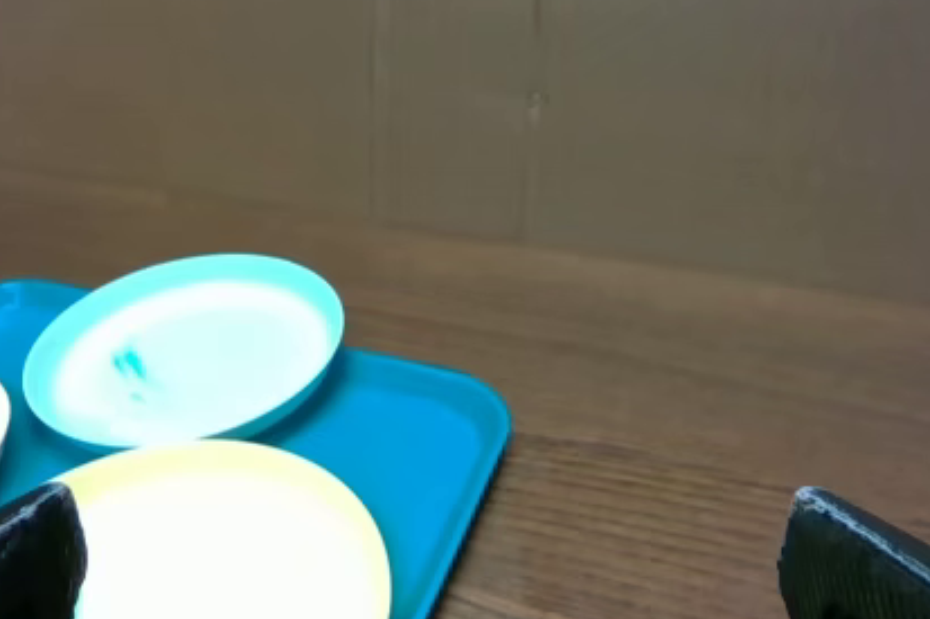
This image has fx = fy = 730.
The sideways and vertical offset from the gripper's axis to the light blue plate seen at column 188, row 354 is 15.4 cm left and 17.6 cm down.
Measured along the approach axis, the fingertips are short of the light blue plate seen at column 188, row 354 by 32.1 cm.
